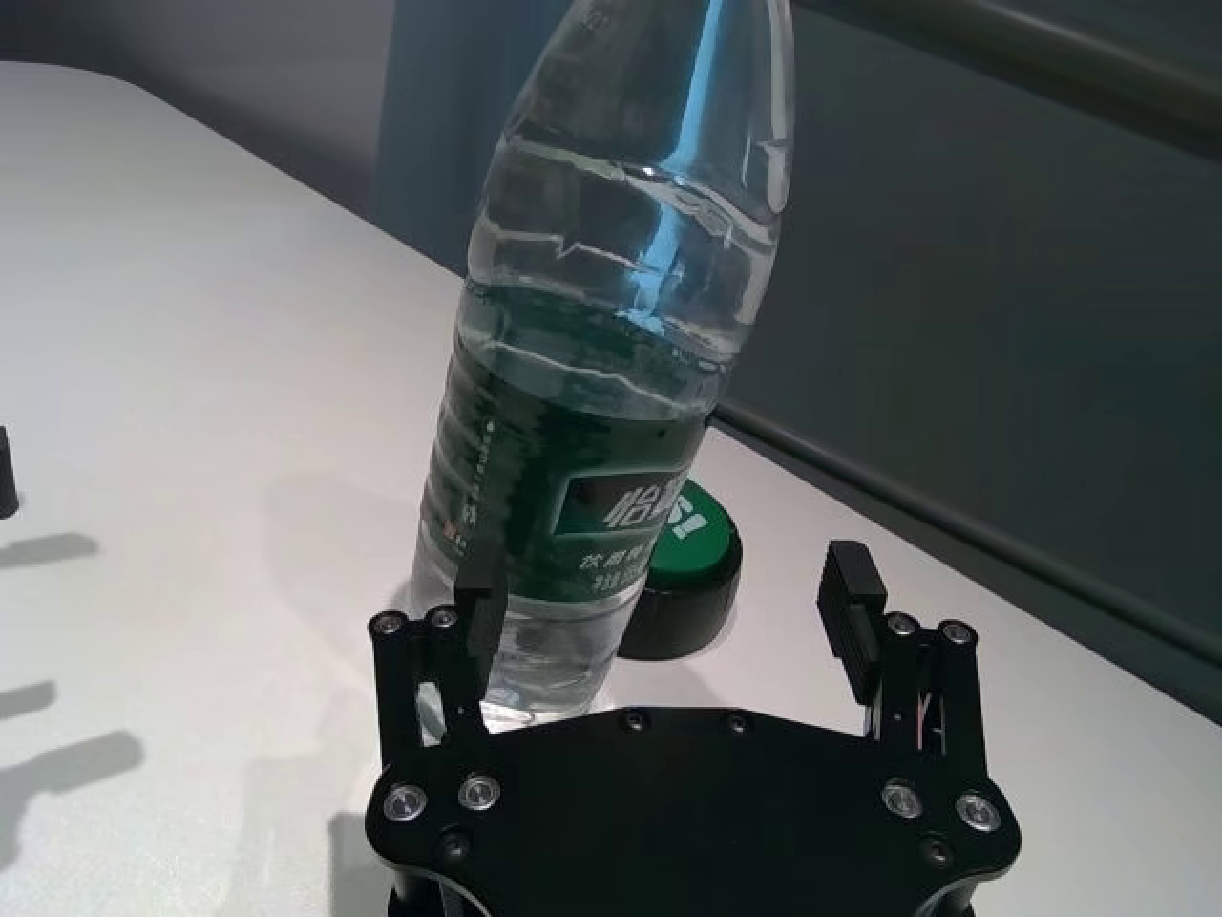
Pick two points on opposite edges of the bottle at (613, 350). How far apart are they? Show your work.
Actual span ≈ 5.9 cm
Endpoints: (457, 312), (726, 379)
Apparent span = √((726 - 457)² + (379 - 312)²) = 277 px
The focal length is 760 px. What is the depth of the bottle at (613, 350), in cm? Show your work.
Distance from the camera = focal length · actual span / apparent span = 760 · 5.9 / 277 = 16.2 cm
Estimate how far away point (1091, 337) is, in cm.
69.5
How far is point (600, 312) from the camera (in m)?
0.14
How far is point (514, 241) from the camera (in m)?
0.14
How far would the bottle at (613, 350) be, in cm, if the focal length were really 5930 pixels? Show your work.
Distance from the camera = focal length · actual span / apparent span = 5930 · 5.9 / 277 = 126.3 cm
